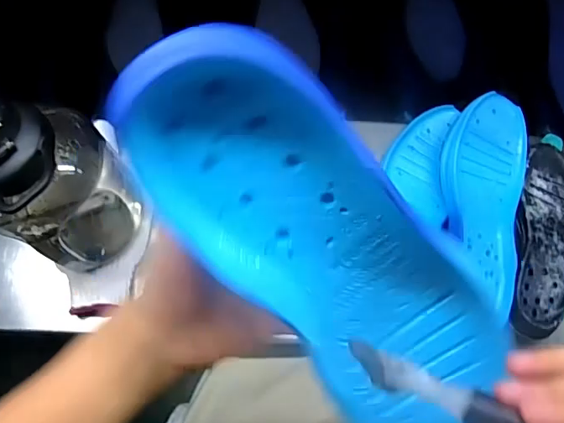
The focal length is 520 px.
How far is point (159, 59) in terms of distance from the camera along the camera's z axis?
173 millimetres

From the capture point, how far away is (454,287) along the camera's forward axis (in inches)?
8.79

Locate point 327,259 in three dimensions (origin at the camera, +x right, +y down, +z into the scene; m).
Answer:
(0.019, 0.020, 0.216)

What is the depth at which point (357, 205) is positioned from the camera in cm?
20.9

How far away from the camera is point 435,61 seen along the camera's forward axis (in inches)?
25.12

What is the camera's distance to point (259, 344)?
0.943 feet

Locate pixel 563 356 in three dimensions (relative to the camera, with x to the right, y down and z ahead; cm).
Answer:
(11.9, 5.2, 18.5)

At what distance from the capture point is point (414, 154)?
0.53 m

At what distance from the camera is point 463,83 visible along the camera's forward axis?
676 mm

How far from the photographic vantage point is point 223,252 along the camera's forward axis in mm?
203

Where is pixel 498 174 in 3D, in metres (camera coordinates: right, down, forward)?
(0.223, -0.046, 0.502)

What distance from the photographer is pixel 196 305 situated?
268 mm
